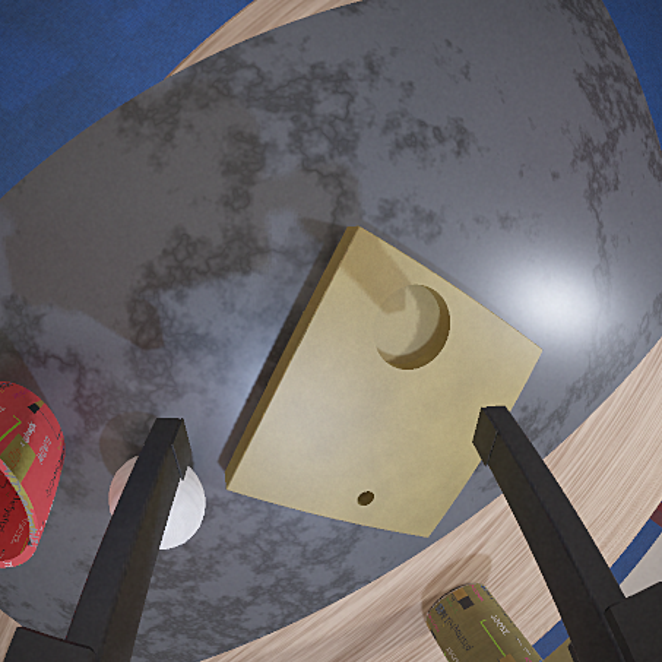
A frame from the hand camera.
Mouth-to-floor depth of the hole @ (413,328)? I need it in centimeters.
1.0

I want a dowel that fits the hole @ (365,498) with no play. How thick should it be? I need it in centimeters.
1.1

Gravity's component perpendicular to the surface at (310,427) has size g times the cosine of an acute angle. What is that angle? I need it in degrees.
0

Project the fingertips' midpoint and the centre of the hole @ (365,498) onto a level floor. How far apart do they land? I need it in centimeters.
8.2

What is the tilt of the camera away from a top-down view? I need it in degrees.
21

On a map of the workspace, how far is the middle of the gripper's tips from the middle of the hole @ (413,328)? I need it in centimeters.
6.0

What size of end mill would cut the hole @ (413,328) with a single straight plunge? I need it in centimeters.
4.3

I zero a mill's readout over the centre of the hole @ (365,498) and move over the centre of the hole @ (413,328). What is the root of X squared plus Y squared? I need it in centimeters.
10.0

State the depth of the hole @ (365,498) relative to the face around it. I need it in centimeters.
0.8

